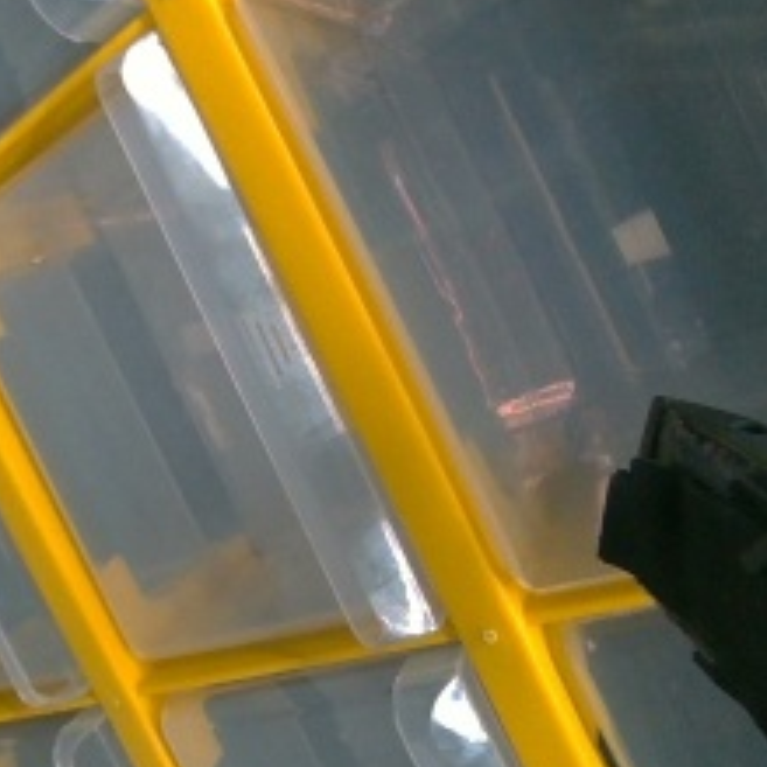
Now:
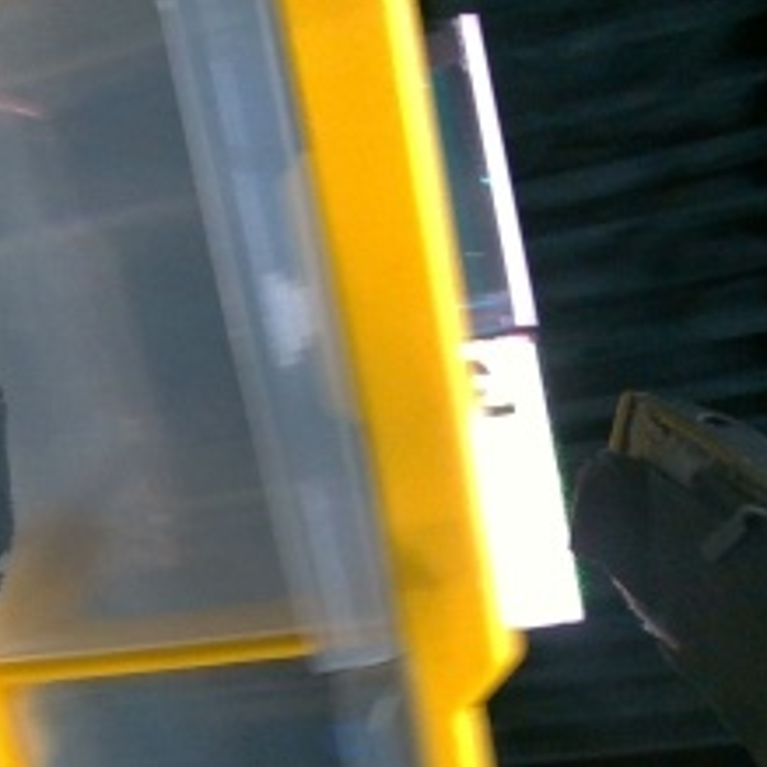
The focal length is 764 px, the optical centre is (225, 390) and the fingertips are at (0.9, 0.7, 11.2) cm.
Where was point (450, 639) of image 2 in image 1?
out of view
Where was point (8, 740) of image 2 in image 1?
[568, 686]
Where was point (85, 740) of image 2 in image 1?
[638, 683]
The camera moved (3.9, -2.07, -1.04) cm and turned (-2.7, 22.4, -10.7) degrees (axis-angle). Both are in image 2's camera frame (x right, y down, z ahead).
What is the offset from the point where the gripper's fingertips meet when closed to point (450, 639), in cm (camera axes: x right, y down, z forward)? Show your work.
In image 1: out of view, so can't triangulate
Depth by eye ≈ 12.0 cm
Right of the camera = (x − centre x) × depth / focal length = (450 − 225) × 12.0 / 764 = 3.5 cm
Down from the camera = (y − centre y) × depth / focal length = (639 − 390) × 12.0 / 764 = 3.9 cm
Offset = (right, down, depth) − fingertips = (3.5, 3.9, 12.0) − (0.9, 0.7, 11.2) = (2.6, 3.2, 0.8) cm
Between the fingers? no
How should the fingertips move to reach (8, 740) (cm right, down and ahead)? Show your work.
In image 1: (568, 686)
Lens distortion: small
Without the rotation = (568, 686) rotated by (2.7, -22.4, 10.7) degrees = (197, 651)
Disparity in x = 197 − 8 = 189 px
Pixels from centre = 197 − 225 = -28 px
Depth = (focal length × move right − pixels from centre × move ahead) / disparity = (764 × 3.9 − (-28) × (-1.04)) / 189 = (2979.6 − 29.12) / 189 = 2950.48 / 189 = 15.6 cm
Right of the camera = (x − centre x) × depth / focal length = (8 − 225) × 15.6 / 764 = -4.4 cm
Down from the camera = (y − centre y) × depth / focal length = (740 − 390) × 15.6 / 764 = 7.1 cm
Offset = (right, down, depth) − fingertips = (-4.4, 7.1, 15.6) − (0.9, 0.7, 11.2) = (-5.3, 6.4, 4.4) cm
Between the fingers? no
